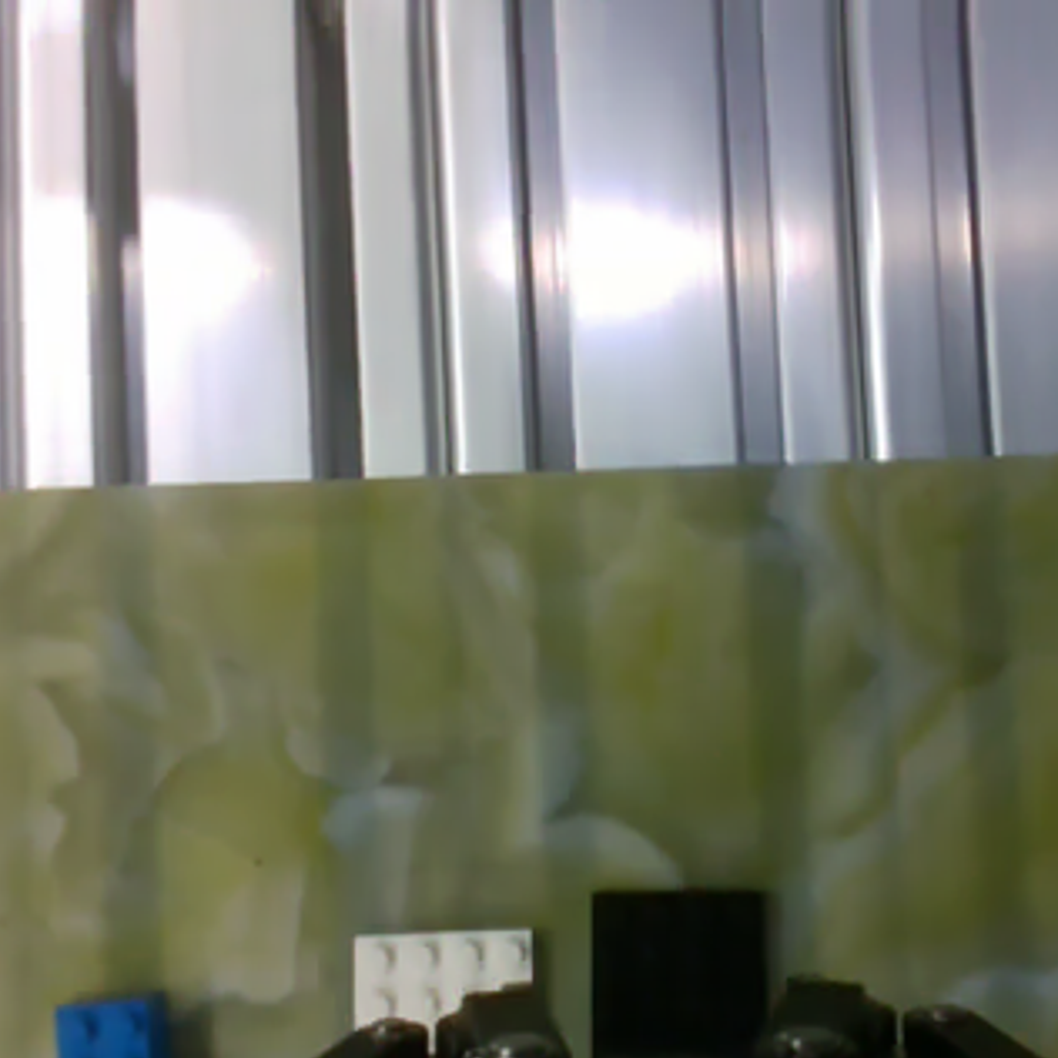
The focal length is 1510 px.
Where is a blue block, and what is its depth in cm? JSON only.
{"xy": [112, 1032], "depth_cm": 26.4}
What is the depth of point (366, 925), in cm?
27.7
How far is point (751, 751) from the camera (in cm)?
28.1
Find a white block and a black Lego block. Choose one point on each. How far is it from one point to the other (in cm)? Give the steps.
White block: pixel (416, 969), depth ~ 27.2 cm
Black Lego block: pixel (674, 939), depth ~ 27.5 cm
Offset across the image ~ 4.7 cm
Depth offset = 27.5 - 27.2 = 0.3 cm
Distance = sqrt(offset across the image**2 + depth offset**2) = sqrt(4.7**2 + 0.3**2) = 4.7 cm
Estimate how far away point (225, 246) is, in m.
0.288
